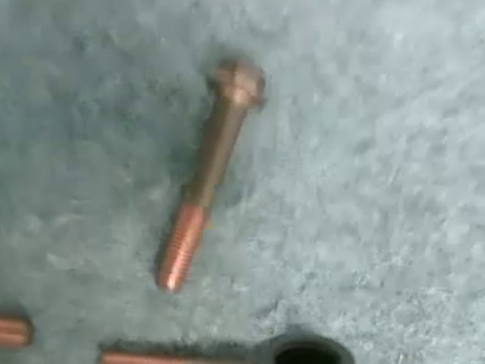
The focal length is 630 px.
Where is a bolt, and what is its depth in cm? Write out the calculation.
Location: (238, 82)
Endpoints: (183, 282), (244, 64)
Apparent span = sqrt((244 - 183)^2 + (282 - 64)^2) = 226 px
Real span: about 7.2 cm
Depth = focal length * real span / apparent span = 630 * 7.2 / 226 = 20.1 cm
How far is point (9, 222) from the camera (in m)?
0.202
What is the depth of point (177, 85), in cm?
20.7
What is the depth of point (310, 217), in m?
0.210
